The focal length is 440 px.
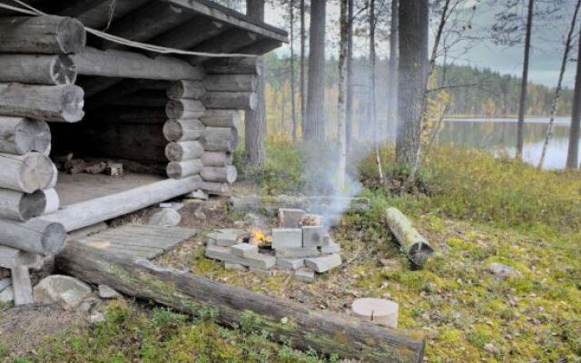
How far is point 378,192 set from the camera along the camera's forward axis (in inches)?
339

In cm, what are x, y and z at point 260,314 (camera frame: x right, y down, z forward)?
(-28, 125, 416)

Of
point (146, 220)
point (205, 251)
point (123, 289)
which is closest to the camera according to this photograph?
point (123, 289)

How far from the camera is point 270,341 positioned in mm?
4098

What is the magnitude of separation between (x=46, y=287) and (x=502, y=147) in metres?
14.3

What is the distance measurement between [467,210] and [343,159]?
99.4 inches

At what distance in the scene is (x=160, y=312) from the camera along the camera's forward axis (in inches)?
181

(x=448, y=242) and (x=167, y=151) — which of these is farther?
(x=167, y=151)

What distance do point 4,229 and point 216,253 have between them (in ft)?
7.95

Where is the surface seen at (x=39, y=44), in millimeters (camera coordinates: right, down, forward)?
(-2481, -1351, 4383)

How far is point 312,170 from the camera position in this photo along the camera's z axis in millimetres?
10711

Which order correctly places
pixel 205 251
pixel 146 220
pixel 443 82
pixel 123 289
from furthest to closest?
1. pixel 443 82
2. pixel 146 220
3. pixel 205 251
4. pixel 123 289

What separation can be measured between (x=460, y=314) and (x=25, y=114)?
5059 mm

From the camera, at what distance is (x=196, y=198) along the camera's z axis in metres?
8.46

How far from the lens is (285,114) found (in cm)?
6056

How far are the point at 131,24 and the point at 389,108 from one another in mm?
14372

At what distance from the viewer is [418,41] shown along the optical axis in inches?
401

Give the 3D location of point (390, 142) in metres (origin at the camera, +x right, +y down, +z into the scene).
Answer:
(3.53, -1.39, 15.62)

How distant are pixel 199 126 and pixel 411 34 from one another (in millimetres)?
5391

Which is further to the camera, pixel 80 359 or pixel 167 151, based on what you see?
pixel 167 151

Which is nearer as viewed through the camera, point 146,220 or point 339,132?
point 146,220

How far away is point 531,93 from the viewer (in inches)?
3095

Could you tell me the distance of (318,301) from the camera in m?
5.03
